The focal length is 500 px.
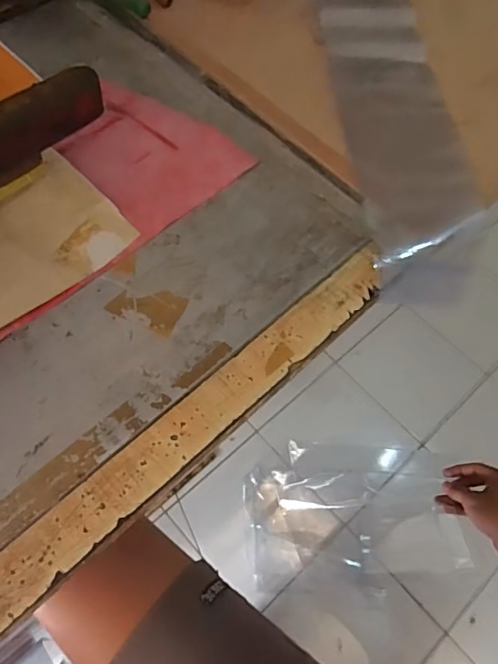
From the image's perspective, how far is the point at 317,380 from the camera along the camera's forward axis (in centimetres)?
129.5

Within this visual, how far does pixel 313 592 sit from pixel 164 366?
976 mm

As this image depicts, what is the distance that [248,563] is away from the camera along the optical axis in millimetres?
1036

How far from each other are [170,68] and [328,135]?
0.158 meters

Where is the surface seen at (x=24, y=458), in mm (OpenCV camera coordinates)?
(-136, 77, 285)

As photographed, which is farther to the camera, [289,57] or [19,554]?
[289,57]

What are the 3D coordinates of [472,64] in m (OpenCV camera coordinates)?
(0.223, -0.269, 0.550)

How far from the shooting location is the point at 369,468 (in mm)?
1221

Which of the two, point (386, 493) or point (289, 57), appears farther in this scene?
point (386, 493)

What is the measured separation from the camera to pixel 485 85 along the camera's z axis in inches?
21.03

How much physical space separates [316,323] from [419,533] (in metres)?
0.991

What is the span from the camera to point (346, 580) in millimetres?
1112

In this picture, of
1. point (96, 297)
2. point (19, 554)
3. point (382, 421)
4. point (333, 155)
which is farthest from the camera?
point (382, 421)

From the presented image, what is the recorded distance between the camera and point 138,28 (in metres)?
0.490

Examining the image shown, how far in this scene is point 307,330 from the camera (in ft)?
1.191

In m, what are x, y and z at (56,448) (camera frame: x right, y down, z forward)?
(-0.119, 0.072, 0.291)

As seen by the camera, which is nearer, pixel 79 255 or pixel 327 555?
pixel 79 255

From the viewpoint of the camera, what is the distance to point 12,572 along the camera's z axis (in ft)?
0.849

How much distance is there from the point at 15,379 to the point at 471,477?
61.9 centimetres

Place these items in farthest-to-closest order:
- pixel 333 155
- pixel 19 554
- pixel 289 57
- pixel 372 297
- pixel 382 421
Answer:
pixel 382 421, pixel 289 57, pixel 333 155, pixel 372 297, pixel 19 554

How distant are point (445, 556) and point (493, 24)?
3.354 ft

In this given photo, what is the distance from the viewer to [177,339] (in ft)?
1.111

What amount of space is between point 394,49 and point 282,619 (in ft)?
3.436
